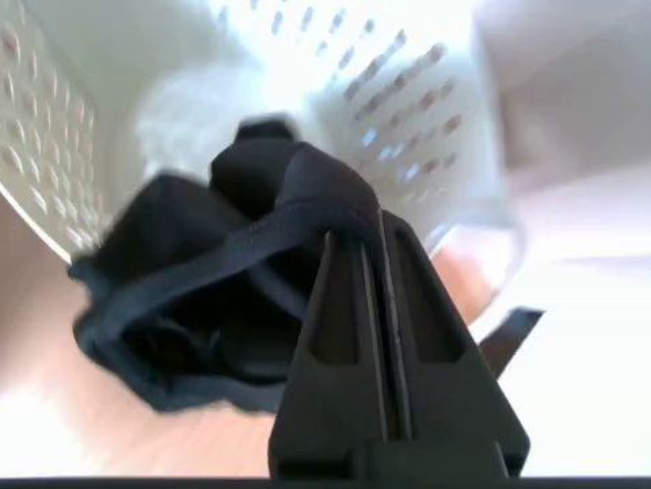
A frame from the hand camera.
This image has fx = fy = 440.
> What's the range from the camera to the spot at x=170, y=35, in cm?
53.5
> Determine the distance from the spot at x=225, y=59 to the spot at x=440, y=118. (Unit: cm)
31.2
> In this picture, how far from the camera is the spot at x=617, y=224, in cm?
42.1
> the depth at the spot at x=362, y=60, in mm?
527
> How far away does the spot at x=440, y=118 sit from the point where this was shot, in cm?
45.7
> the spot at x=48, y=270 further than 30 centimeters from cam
yep
